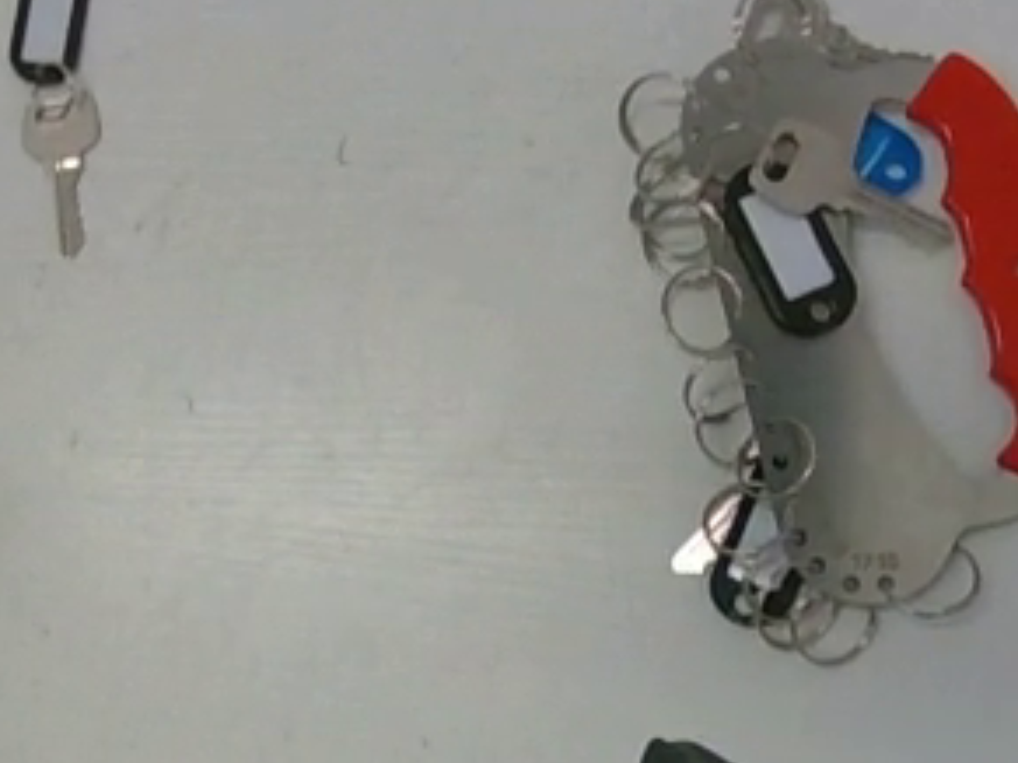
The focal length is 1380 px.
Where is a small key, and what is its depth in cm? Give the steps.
Pixel: (806, 173)
Edge pixels: (763, 152), (949, 234)
Size in pixels = √((949 - 763)² + (234 - 152)²) = 203 px
True size ≈ 5.3 cm
Distance from the camera = focal length × true size / size in pixels = 1380 × 5.3 / 203 = 36.0 cm
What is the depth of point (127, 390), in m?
0.42
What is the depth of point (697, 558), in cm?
37.1
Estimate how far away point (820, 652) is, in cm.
36.1
